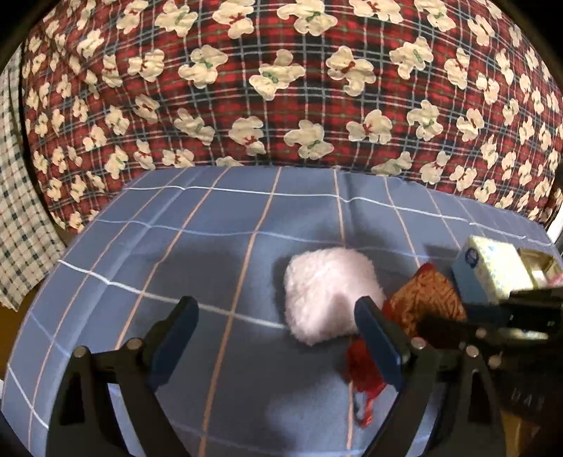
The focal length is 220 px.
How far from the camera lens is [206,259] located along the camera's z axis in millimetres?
195

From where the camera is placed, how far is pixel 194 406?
0.100 m

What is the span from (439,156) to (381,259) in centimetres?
26.8

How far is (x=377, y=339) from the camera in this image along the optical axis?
79mm

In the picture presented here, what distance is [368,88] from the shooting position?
0.740ft

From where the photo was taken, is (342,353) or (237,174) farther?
(237,174)

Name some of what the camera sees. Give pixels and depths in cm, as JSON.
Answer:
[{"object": "blue checked sheet", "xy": [218, 225], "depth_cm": 23.5}, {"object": "white fluffy pom-pom", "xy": [327, 295], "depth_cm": 13.2}]

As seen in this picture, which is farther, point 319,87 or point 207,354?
point 319,87

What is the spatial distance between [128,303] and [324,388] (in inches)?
6.82

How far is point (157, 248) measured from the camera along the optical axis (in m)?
0.207

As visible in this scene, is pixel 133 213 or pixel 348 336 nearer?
pixel 348 336

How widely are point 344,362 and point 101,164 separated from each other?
1.921 feet

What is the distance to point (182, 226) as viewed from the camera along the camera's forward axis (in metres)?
0.233

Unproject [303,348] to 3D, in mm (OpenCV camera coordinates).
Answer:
(19, 75, 134)

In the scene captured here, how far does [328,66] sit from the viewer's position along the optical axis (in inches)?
8.29

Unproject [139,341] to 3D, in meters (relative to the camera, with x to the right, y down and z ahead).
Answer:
(-0.053, 0.040, 0.066)

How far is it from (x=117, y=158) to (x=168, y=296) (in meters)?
0.410

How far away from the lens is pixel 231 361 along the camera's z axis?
0.413ft
